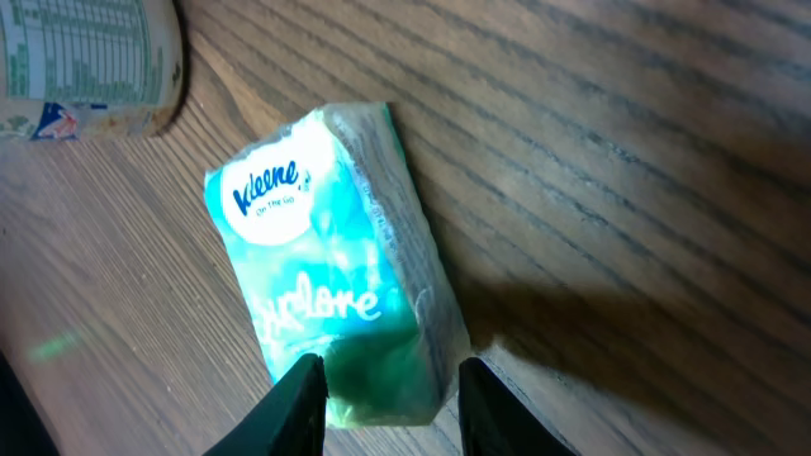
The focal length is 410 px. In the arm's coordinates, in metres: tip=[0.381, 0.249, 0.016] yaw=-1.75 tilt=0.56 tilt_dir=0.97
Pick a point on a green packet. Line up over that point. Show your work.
Green packet: at (313, 203)
Going straight down, the gripper lands at: (401, 376)
Error right in the image ≈ -0.017 m
Error up in the image ≈ 0.040 m
Image right, in the arm's axes = (cos(yaw), sin(yaw)) = (cos(-1.75), sin(-1.75)) = (-0.178, -0.984)
Image up, in the arm's axes = (-sin(yaw), cos(yaw)) = (0.984, -0.178)
Move = error right × image right + error up × image up = -0.017 × (-0.178, -0.984) + 0.040 × (0.984, -0.178) = (0.042, 0.010) m
New position = tip + move = (0.381, 0.249) + (0.042, 0.010) = (0.423, 0.259) m
Distance to move = √(0.042² + 0.010²) = 0.043 m
Lined up to begin with (within 0.02 m)? 0.043 ≥ 0.02, so no
